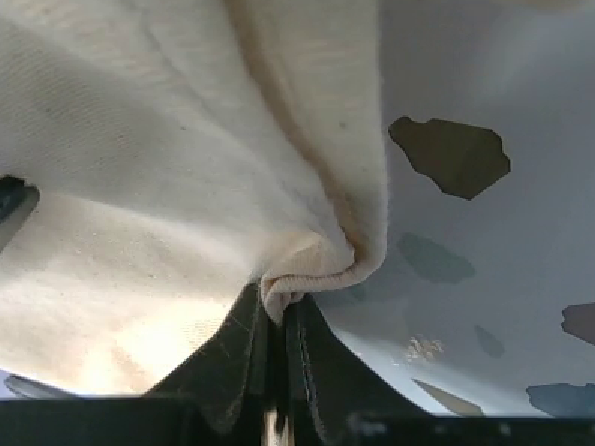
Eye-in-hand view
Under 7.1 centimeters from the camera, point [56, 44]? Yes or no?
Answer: No.
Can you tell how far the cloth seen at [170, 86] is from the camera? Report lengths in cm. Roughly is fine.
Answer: 9 centimeters.
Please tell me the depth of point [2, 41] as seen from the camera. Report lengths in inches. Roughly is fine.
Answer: 4 inches.
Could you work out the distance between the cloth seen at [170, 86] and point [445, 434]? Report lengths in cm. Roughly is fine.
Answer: 7 centimeters.
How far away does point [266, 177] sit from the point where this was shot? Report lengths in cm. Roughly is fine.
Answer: 11 centimeters.
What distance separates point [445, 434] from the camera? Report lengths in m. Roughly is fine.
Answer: 0.03 meters.
